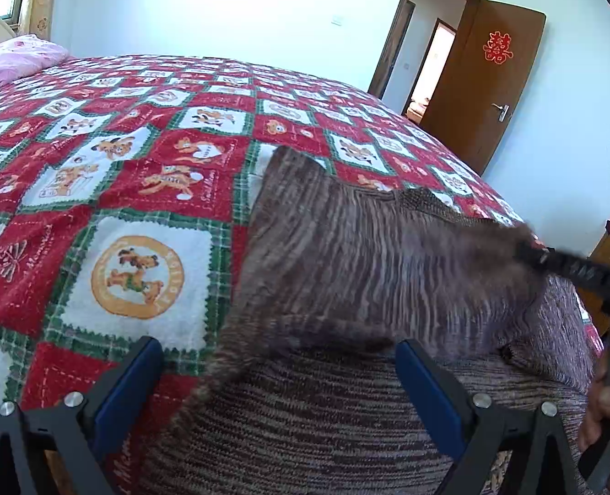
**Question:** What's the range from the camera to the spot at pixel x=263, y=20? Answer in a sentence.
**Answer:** As far as I can tell, the spot at pixel x=263, y=20 is 154.4 cm from the camera.

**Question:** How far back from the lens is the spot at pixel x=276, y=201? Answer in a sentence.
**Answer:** Along the camera's viewing axis, the spot at pixel x=276, y=201 is 18.9 cm out.

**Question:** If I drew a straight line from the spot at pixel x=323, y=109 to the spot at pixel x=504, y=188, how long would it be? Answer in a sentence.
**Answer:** The spot at pixel x=504, y=188 lies at a distance from the spot at pixel x=323, y=109 of about 200.3 cm.

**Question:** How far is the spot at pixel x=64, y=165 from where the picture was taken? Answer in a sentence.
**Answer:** From the viewpoint of this photo, the spot at pixel x=64, y=165 is 17.8 cm away.

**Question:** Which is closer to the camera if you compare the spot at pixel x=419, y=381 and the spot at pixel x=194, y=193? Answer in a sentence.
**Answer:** Of the spot at pixel x=194, y=193 and the spot at pixel x=419, y=381, the one nearer the lens is the spot at pixel x=419, y=381.

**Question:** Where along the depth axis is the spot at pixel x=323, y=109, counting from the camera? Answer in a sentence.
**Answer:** From where the picture was taken, the spot at pixel x=323, y=109 is about 52.1 cm away.

